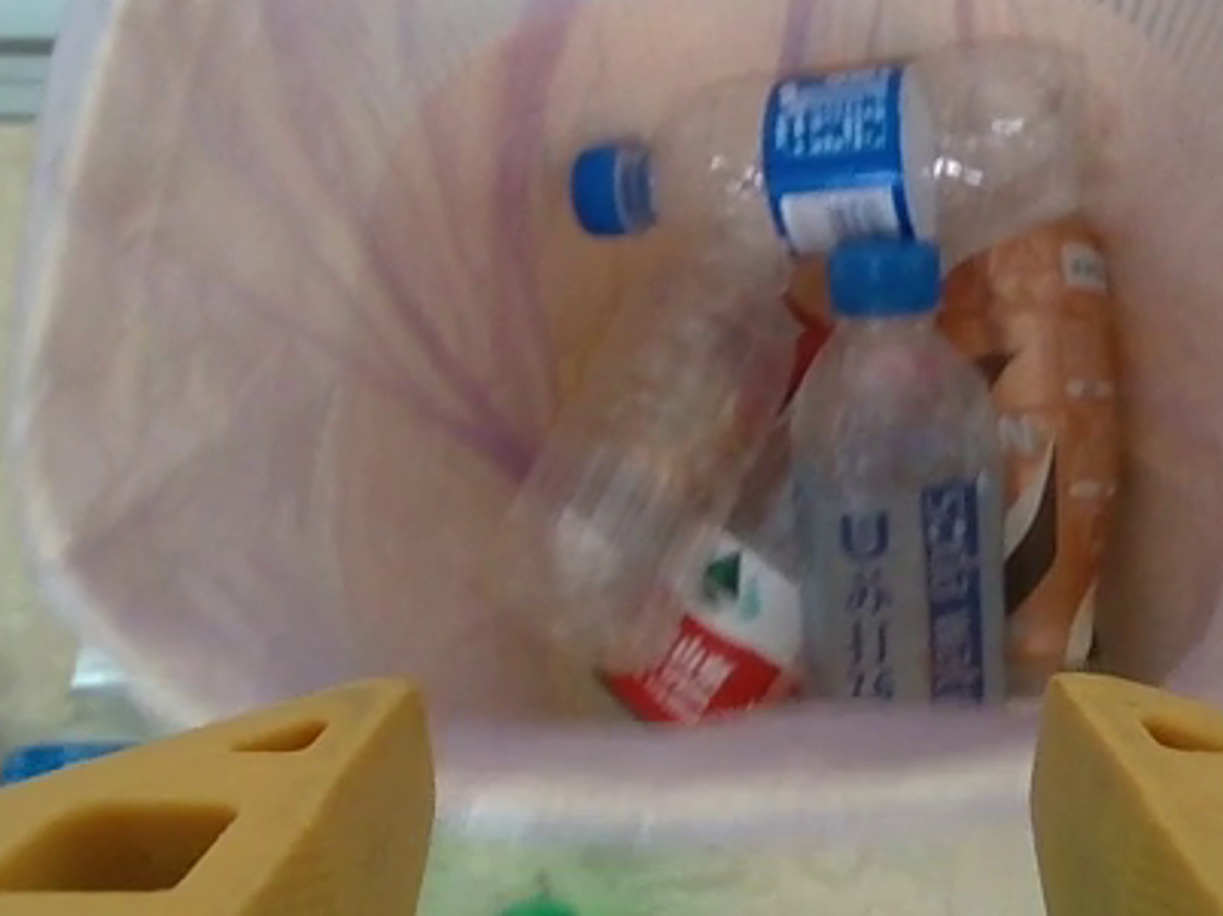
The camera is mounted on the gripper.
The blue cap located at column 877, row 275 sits 33.5 centimetres from the camera.
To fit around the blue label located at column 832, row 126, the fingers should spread 4.1 centimetres.
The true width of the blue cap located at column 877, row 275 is 3.0 centimetres.
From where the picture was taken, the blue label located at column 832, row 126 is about 35.0 centimetres away.
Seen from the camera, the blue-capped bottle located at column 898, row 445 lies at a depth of 33.1 centimetres.
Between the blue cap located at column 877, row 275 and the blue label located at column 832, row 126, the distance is 4.8 centimetres.
